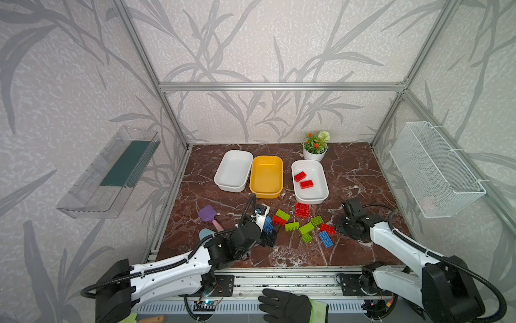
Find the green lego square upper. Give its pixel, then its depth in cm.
(317, 220), 90.1 cm
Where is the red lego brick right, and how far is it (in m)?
(298, 178), 1.039 m
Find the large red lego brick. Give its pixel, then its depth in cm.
(301, 210), 94.2 cm
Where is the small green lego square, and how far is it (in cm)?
(306, 238), 85.1 cm
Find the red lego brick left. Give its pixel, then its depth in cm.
(276, 220), 89.4 cm
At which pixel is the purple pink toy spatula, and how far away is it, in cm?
(207, 213), 94.0 cm
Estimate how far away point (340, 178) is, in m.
1.07
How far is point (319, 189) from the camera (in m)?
1.03
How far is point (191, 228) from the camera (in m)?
0.90
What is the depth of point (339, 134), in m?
1.22
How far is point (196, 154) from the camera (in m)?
1.19
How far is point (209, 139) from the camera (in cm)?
125.1
